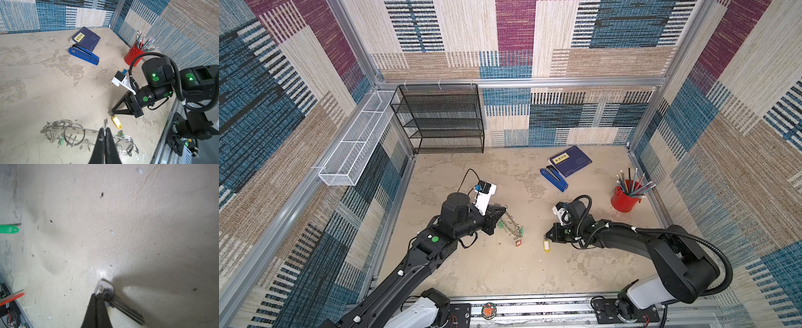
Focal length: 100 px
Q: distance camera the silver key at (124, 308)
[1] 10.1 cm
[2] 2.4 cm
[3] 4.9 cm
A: [1] 10.1 cm
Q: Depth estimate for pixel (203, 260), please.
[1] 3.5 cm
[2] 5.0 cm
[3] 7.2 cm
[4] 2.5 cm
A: [3] 7.2 cm
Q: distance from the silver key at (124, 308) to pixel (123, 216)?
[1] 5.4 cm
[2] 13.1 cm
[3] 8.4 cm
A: [3] 8.4 cm
